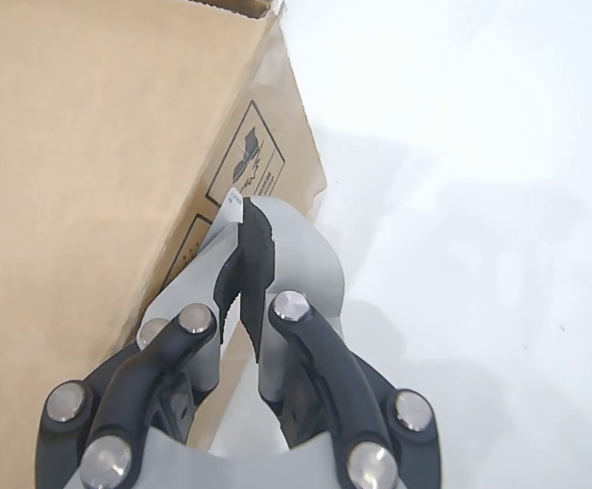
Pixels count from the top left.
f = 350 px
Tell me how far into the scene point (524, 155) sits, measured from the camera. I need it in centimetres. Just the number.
22.9
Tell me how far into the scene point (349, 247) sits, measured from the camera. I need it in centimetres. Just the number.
23.7
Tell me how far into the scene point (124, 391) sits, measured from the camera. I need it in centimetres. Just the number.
6.5
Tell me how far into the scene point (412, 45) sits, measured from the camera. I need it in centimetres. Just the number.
25.3
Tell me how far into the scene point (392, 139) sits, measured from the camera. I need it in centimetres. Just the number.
24.5
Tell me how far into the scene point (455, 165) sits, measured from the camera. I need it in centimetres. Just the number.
23.5
